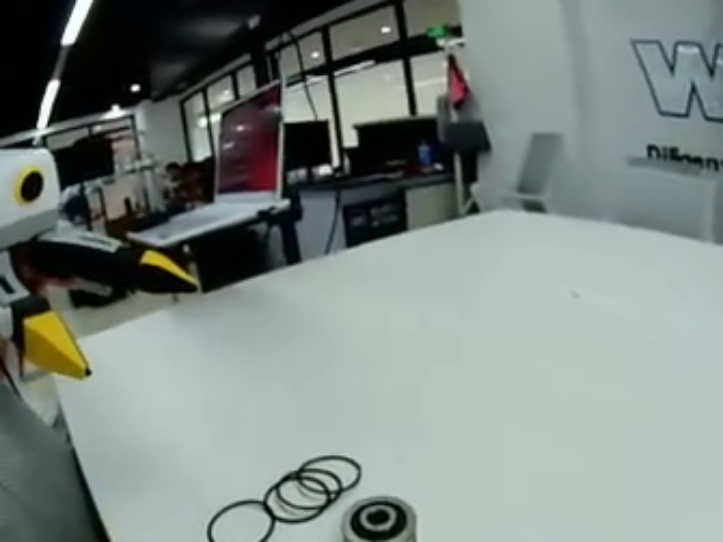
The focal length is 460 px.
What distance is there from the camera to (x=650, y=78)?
1.97 m

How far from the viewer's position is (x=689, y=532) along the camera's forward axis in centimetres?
18.9

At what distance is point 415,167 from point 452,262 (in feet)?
6.83

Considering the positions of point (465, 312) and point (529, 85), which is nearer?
point (465, 312)

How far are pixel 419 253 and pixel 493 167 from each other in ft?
6.45

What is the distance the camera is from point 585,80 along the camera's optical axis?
2.15 metres

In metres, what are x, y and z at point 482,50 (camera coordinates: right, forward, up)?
(0.725, 2.429, 1.327)

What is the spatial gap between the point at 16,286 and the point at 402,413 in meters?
0.30

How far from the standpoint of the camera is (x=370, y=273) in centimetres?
76.5

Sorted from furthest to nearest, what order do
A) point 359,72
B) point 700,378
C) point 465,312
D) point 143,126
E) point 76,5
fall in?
point 143,126
point 359,72
point 76,5
point 465,312
point 700,378

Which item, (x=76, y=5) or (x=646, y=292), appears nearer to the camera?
(x=646, y=292)

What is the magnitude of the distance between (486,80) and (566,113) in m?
0.52

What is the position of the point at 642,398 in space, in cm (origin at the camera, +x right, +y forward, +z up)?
(25.0, 33.5, -10.3)

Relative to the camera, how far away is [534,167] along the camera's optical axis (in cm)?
240.4

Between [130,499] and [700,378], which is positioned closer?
[130,499]

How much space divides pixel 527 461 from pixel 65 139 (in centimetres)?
558.2

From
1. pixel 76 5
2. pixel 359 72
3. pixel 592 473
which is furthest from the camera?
pixel 359 72

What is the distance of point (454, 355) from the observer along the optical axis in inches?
17.69

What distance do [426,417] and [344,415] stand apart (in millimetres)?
68

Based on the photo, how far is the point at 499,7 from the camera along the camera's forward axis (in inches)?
88.65

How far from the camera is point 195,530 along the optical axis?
23.8 cm

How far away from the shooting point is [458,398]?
0.37m

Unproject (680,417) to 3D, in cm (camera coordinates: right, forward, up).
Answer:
(27.1, 29.8, -11.1)
